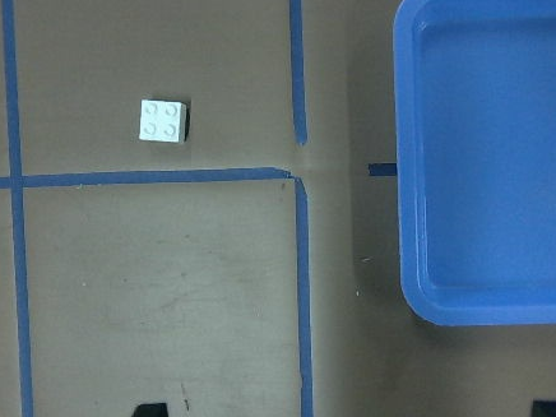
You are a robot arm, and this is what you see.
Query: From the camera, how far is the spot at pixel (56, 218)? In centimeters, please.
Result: 51.3 centimeters
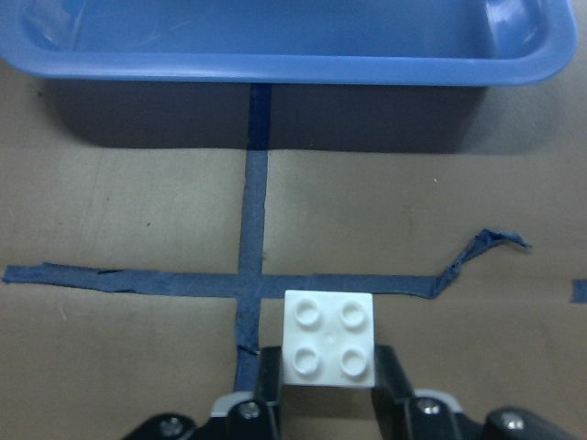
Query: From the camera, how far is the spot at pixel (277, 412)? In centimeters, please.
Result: 11.2 centimeters
